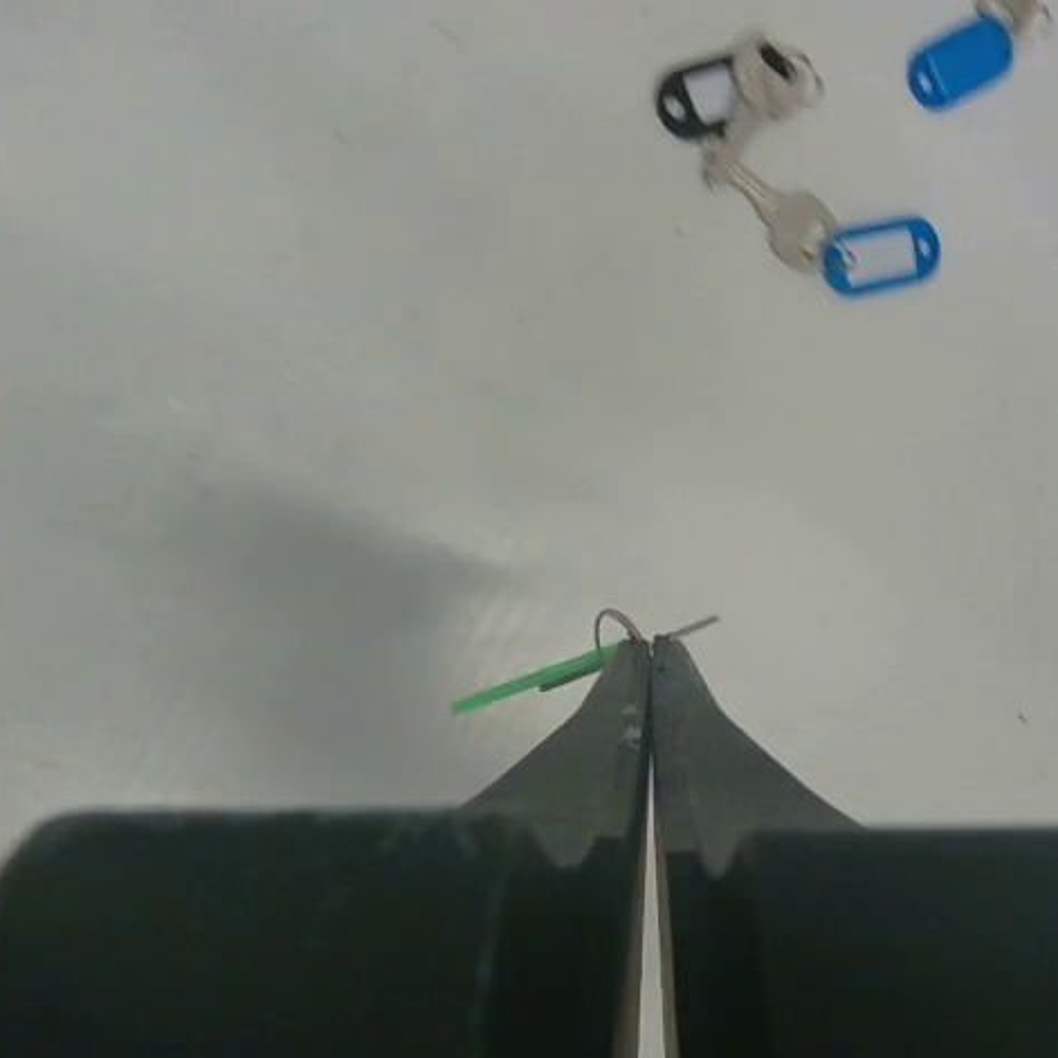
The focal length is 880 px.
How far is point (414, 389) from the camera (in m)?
0.24
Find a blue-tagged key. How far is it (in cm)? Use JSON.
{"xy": [881, 257], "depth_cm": 29.4}
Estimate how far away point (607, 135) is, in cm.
25.9
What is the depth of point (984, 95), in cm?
31.1
